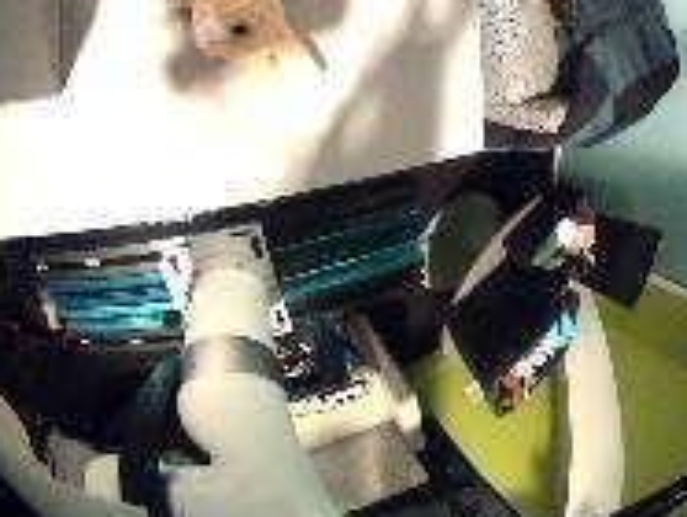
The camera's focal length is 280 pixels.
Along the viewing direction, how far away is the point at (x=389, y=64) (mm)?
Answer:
Approx. 248 mm.
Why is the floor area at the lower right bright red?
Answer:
It isn't red; the area at the lower right is yellow-green.
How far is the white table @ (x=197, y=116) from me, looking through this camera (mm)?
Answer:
Approx. 227 mm.
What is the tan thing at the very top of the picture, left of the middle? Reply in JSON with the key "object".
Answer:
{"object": "a tan, furry-looking thing with a dark spot, possibly a plush toy"}
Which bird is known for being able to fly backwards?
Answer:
The hummingbird
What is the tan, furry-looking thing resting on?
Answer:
It is resting on a bright white surface.
